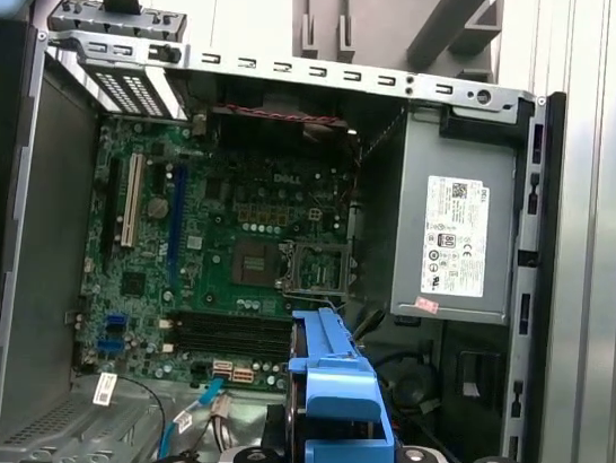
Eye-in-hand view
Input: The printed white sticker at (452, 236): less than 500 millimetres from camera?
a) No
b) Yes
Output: b
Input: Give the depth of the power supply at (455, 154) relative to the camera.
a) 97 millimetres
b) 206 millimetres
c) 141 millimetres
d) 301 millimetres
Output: d
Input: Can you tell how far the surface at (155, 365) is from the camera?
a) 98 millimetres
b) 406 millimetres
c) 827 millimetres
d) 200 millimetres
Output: b
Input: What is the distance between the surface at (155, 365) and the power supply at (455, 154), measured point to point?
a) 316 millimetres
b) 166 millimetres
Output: a
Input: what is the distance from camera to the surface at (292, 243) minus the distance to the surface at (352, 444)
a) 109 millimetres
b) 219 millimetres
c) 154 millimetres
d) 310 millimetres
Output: d
